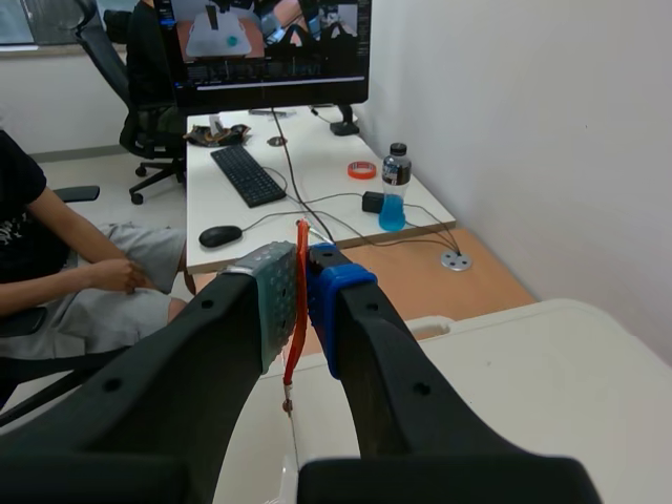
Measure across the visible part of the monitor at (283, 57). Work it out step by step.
True size ≈ 59.1 cm
Endpoints: (167, 57), (369, 57)
Size in pixels = 369 − 167 = 202 px
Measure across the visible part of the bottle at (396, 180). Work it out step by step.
True size ≈ 22.5 cm
Endpoints: (392, 231), (399, 143)
Size in pixels = √((399 − 392)² + (231 − 143)²) = 88 px
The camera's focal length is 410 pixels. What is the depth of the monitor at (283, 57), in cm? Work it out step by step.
Depth = focal length × true size / size in pixels = 410 × 59.1 / 202 = 120.0 cm
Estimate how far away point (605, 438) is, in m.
0.41
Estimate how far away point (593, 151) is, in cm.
67.7
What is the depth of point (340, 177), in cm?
126.7
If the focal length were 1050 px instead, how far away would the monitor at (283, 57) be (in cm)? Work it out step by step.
Depth = focal length × true size / size in pixels = 1050 × 59.1 / 202 = 307.2 cm
